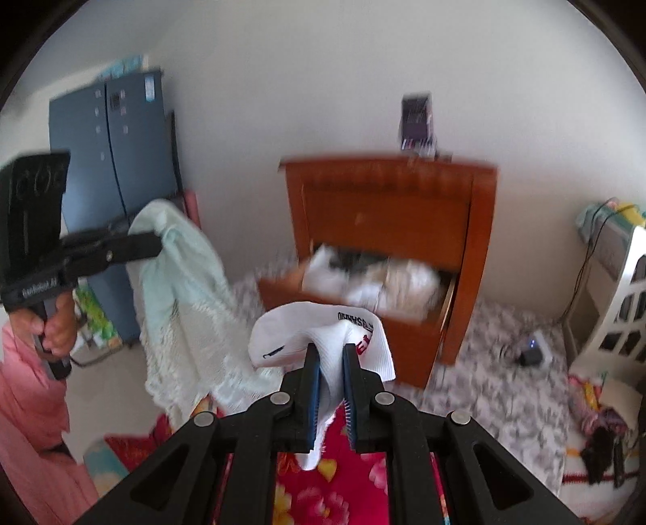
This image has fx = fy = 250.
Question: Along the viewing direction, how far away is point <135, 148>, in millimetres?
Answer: 988

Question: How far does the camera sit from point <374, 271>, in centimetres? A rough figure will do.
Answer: 52

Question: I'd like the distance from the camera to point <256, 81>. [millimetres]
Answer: 788

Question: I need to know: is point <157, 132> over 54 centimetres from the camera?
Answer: yes

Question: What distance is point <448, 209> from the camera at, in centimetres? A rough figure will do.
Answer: 39

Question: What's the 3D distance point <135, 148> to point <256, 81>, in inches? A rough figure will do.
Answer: 34

